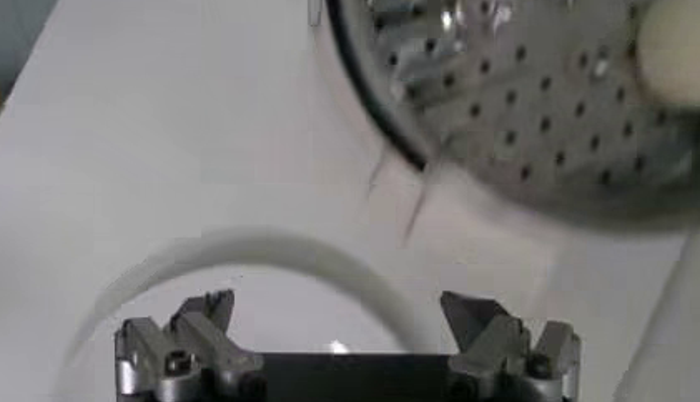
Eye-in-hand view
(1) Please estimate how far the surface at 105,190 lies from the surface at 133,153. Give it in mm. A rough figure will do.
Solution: 38
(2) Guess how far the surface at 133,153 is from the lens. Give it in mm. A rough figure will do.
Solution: 436
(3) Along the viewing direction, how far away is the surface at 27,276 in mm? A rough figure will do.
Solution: 427
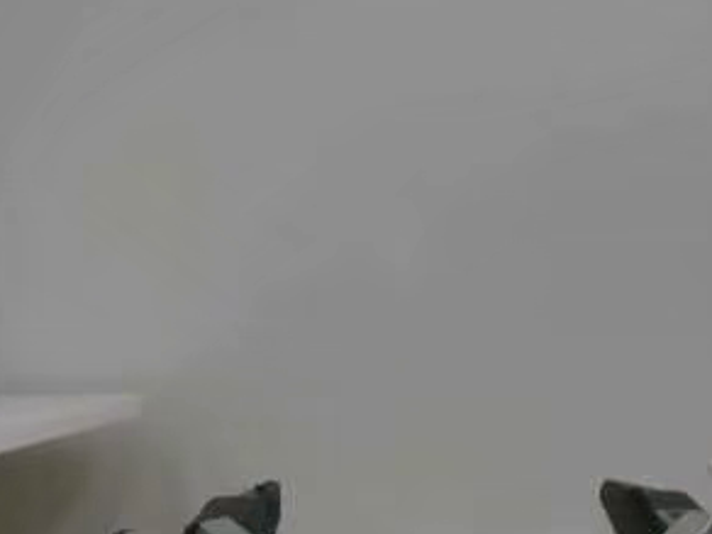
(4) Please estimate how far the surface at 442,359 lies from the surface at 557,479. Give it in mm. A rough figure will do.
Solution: 143
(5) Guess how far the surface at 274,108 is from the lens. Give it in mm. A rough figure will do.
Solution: 739
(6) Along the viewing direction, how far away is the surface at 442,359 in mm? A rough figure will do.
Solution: 700
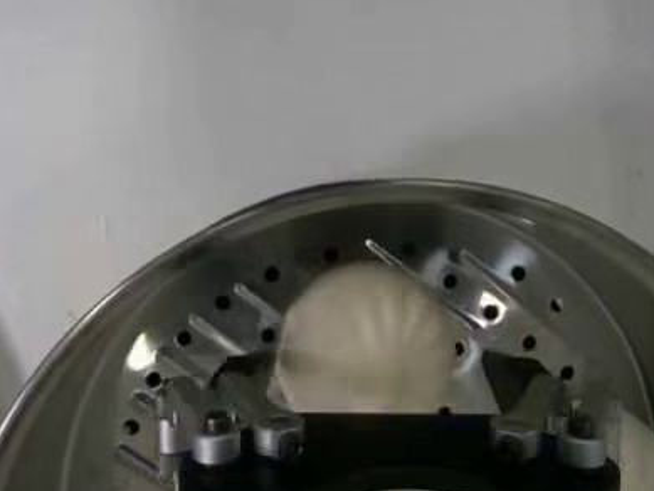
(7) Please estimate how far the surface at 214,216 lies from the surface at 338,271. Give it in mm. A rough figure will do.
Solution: 172
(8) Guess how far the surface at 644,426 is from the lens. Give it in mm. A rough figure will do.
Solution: 241
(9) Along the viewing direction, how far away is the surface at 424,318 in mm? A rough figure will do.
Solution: 246
